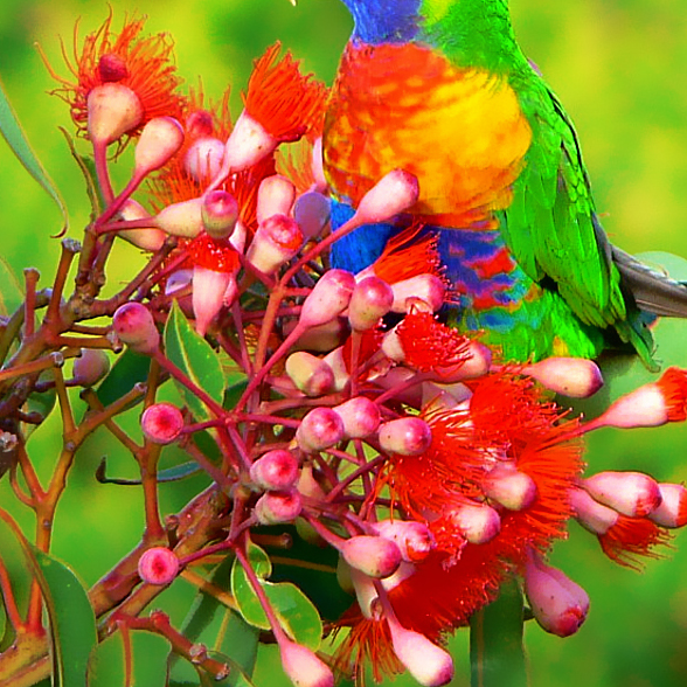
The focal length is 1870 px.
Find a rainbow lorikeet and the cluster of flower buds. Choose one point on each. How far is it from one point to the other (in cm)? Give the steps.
Rainbow lorikeet: pixel (467, 130), depth ≈ 66.2 cm
Cluster of flower buds: pixel (351, 375), depth ≈ 49.6 cm
Gap across the image ≈ 9.4 cm
Depth gap = 66.2 - 49.6 = 16.6 cm
Straight-line distance = sqrt(gap across the image^2 + depth gap^2) = sqrt(9.4^2 + 16.6^2) = 19.1 cm
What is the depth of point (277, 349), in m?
0.510
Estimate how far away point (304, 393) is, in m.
0.496
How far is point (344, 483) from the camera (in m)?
0.496
